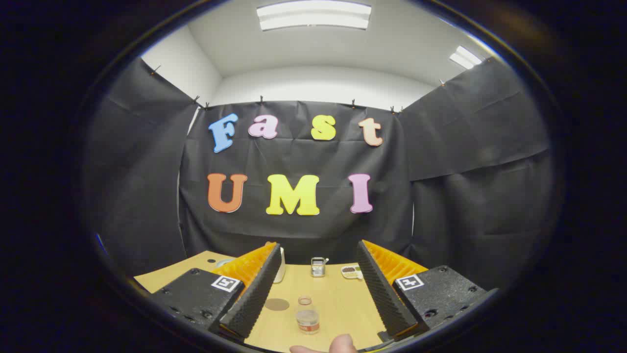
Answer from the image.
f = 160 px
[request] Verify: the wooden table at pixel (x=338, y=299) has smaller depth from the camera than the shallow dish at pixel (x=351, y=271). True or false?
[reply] True.
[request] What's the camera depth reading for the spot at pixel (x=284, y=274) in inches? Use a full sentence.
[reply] Seen from the camera, the spot at pixel (x=284, y=274) lies at a depth of 27.3 in.
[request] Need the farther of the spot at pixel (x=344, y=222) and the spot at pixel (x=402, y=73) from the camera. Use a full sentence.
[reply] Comparing the spot at pixel (x=344, y=222) with the spot at pixel (x=402, y=73), the object at greater depth is the spot at pixel (x=402, y=73).
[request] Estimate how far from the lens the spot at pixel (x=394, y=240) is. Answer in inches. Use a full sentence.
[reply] The z-distance from the camera to the spot at pixel (x=394, y=240) is 39.0 in.
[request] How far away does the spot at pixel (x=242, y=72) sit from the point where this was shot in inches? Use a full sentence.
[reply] From the lens, the spot at pixel (x=242, y=72) is about 67.3 in away.
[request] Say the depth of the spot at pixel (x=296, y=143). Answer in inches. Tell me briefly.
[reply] The depth of the spot at pixel (x=296, y=143) is 44.4 in.
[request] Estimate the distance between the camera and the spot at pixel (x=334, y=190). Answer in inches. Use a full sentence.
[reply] Measured from the camera, the spot at pixel (x=334, y=190) is 41.3 in away.
